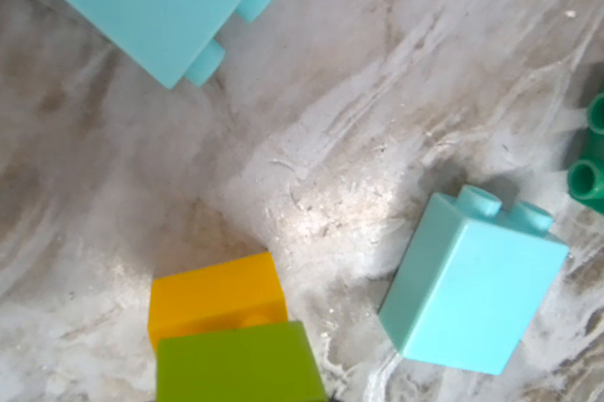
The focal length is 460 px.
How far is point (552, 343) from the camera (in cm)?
14.5
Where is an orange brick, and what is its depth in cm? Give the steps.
Location: (226, 296)
Edges: (150, 311), (280, 286)
Span in the image = √((280 − 150)² + (311 − 286)²) = 132 px
Physical span ≈ 3.1 cm
Distance from the camera = focal length × physical span / span in the image = 460 × 3.1 / 132 = 10.8 cm
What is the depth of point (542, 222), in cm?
11.5
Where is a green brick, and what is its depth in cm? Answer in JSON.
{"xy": [240, 387], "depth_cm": 8.6}
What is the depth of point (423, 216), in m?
0.121
